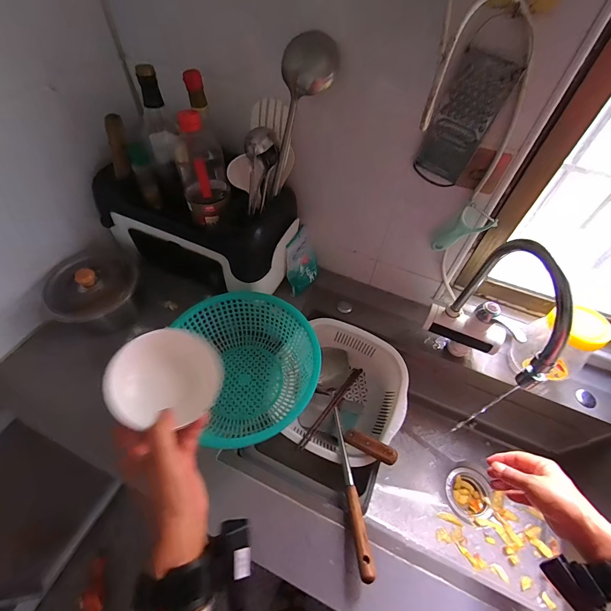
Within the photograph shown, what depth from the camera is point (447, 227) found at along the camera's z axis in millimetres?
581

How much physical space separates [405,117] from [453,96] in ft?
0.239

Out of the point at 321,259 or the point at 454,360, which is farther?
the point at 321,259

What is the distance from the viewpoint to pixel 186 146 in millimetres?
555

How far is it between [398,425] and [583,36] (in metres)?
0.611

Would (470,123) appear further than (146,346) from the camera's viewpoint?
Yes

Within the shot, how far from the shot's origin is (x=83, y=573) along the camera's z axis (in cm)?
100.0

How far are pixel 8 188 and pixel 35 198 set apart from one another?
4.1cm

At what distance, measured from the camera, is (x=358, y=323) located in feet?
2.453

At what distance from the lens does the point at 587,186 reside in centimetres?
64.4

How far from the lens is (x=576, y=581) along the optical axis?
1.226 feet

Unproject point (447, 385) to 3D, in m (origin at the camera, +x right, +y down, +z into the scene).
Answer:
(0.312, 0.174, 0.699)

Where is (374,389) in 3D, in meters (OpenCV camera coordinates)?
(0.156, 0.189, 0.720)

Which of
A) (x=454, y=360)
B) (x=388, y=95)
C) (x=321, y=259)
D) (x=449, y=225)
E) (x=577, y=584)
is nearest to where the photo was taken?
(x=577, y=584)

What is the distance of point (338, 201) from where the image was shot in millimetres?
673

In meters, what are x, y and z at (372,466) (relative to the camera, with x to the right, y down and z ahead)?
(0.122, 0.292, 0.577)

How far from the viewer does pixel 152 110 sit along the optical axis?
537 mm

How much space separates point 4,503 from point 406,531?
3.999 ft

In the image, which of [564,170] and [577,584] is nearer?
[577,584]

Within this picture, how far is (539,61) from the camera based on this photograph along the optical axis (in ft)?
1.279

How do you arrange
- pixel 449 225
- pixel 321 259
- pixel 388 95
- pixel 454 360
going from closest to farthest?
pixel 388 95 < pixel 449 225 < pixel 454 360 < pixel 321 259

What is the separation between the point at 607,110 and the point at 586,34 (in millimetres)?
235

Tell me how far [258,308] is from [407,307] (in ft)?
1.186
